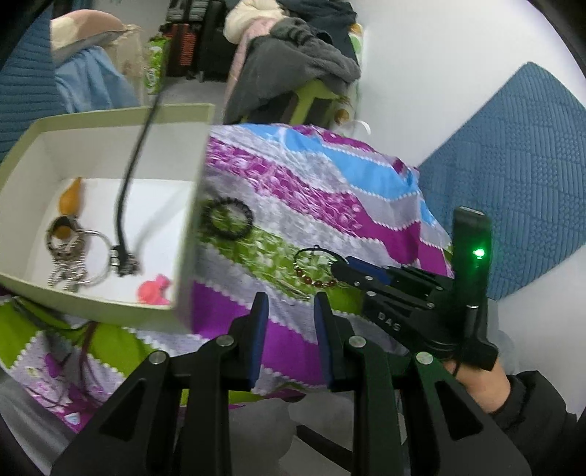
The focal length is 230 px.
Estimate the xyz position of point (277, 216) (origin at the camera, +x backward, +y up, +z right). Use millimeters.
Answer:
(-263, 29, -16)

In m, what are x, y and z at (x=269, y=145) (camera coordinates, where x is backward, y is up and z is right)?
(-0.319, 0.146, -0.032)

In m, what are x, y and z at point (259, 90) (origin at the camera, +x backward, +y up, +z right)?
(-0.602, 0.483, -0.099)

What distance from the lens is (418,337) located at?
120 millimetres

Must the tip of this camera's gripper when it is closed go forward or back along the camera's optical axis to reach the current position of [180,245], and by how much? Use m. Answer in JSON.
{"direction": "back", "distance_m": 0.029}

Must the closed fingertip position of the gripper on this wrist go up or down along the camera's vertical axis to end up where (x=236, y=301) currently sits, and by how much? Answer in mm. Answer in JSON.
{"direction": "down", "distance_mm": 21}

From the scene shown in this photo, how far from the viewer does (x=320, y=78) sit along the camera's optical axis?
54.6 centimetres

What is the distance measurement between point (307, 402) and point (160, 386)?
63.4cm

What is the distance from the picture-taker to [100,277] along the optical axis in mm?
164

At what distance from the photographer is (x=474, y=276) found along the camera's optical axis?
10.5 centimetres

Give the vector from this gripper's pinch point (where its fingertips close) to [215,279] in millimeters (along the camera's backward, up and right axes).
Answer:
(-72, -1, -70)

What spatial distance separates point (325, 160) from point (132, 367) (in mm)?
353

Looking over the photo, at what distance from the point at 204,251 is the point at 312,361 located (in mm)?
150

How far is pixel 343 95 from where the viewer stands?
0.726 metres

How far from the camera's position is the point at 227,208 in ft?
0.788

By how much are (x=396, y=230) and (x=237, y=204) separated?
0.871ft

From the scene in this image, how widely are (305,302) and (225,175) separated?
0.578ft

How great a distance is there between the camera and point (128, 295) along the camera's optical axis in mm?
168

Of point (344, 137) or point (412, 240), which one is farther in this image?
point (344, 137)

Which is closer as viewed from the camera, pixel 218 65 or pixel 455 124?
pixel 455 124

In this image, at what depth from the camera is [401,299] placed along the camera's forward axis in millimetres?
155

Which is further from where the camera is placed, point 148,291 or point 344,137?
point 344,137

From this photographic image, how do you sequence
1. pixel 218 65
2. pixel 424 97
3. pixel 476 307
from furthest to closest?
pixel 218 65
pixel 424 97
pixel 476 307

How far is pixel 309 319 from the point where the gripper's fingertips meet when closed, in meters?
0.096

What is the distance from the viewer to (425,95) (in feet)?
1.486

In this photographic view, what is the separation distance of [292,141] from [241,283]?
0.250 meters

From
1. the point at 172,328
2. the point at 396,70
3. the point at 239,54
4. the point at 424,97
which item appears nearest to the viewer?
the point at 172,328
